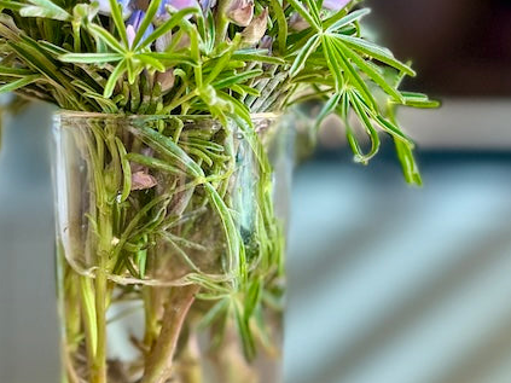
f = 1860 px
Query: From this vantage point, how far off is the flower bouquet? (in cm) Return JSON.
Result: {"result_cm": 60.5}
Query: For this image, determine the depth of the vase rim. (in cm) Return JSON.
Result: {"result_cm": 59.2}
Query: How long is the vase rim please? (in cm) Return JSON.
Result: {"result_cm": 7.9}
